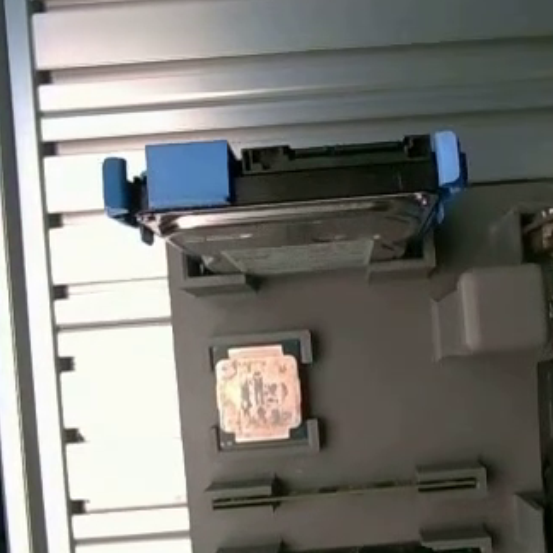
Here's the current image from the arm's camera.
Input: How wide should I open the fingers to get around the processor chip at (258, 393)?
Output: 0.044 m
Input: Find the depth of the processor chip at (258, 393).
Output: 0.349 m
